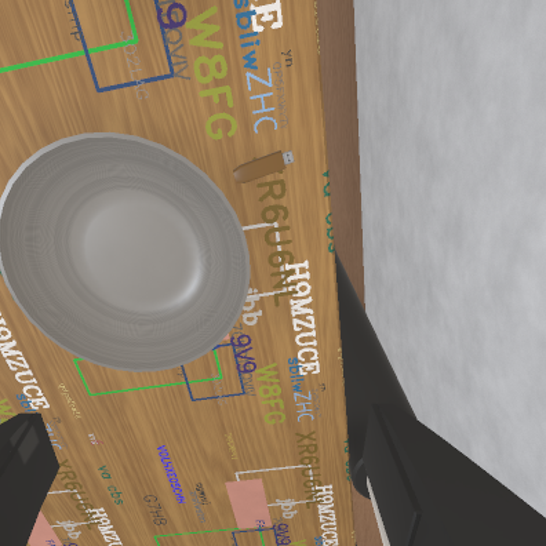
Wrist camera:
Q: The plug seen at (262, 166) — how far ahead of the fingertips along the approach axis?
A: 24.3 cm.
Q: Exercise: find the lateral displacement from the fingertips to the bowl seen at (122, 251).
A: Something like 8.8 cm left.
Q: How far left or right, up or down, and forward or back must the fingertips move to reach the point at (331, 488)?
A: 10.9 cm right, 32.9 cm down and 24.7 cm forward in the hand's frame.
